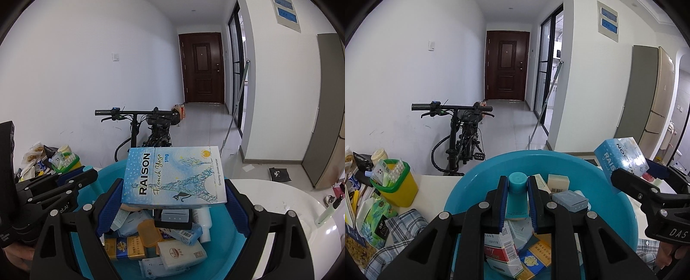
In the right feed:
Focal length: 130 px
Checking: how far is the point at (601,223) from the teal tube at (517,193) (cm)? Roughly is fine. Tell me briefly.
Looks like 7 centimetres.
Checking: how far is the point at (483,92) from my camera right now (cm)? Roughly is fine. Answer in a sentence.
I'd estimate 346 centimetres.
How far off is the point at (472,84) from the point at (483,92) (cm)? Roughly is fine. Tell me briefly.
roughly 126 centimetres
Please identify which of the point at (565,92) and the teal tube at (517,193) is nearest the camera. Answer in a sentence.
The closer one is the teal tube at (517,193).
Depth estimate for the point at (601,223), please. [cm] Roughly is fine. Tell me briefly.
Around 5 centimetres.
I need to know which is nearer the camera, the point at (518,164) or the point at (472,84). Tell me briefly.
The point at (518,164), I think.
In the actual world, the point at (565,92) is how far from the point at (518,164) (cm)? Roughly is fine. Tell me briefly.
Close to 122 centimetres.
